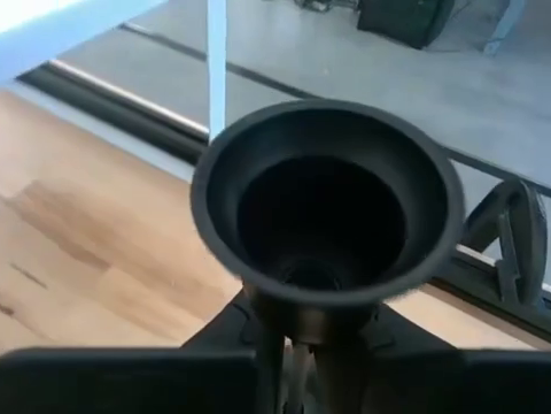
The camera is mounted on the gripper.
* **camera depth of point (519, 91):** 202cm
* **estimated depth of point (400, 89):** 190cm
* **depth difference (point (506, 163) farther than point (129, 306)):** 140cm
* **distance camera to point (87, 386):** 3cm
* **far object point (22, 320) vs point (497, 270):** point (497, 270)
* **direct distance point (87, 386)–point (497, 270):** 25cm
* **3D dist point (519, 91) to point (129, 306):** 237cm
